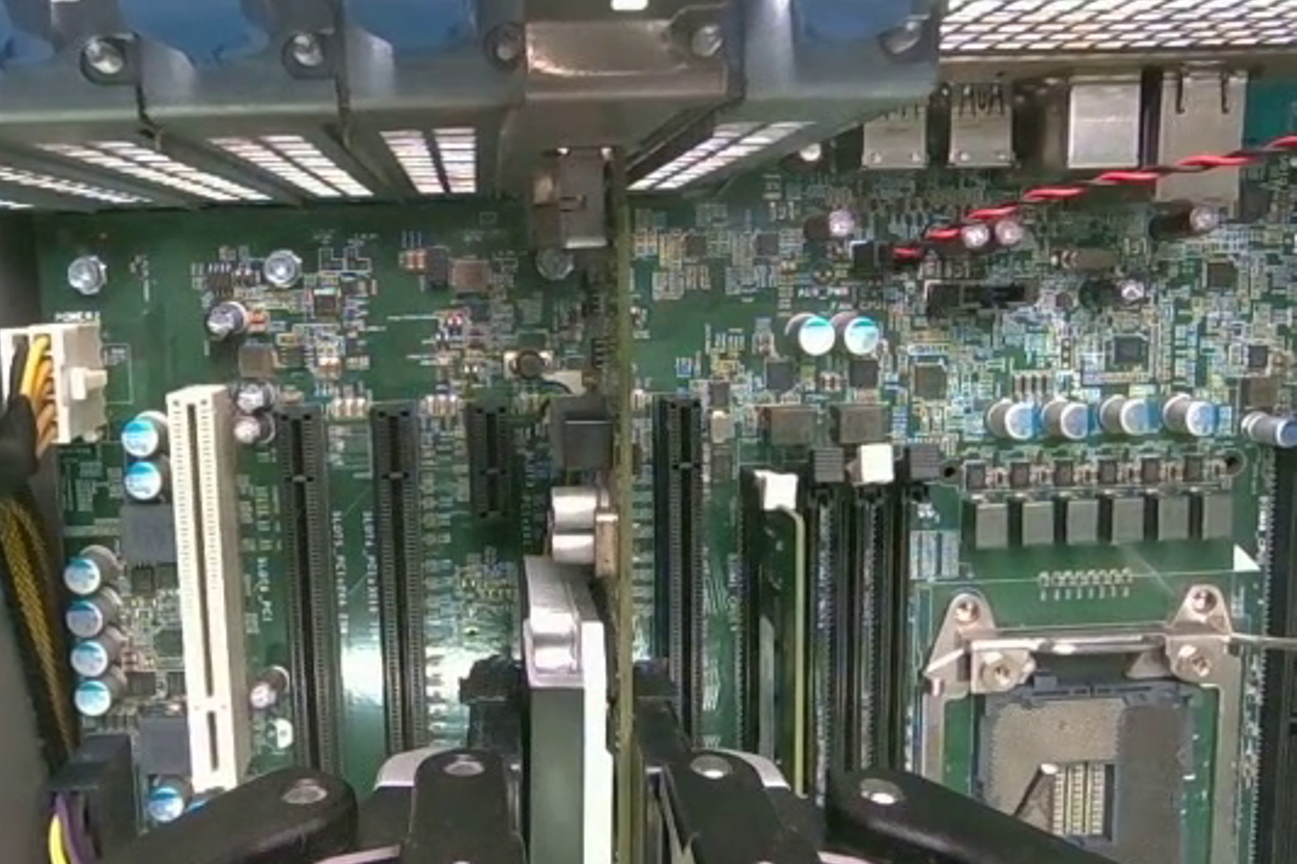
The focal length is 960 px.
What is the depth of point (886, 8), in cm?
9.0
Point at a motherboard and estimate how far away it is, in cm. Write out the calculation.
Position in the image: (952, 485)
Edges: (64, 515), (1271, 534)
Span in the image = sqrt((1271 - 64)**2 + (534 - 515)**2) = 1207 px
Real span ~ 27.6 cm
Depth = focal length * real span / span in the image = 960 * 27.6 / 1207 = 22.0 cm
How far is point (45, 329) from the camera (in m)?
0.186
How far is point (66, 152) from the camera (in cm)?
11.8
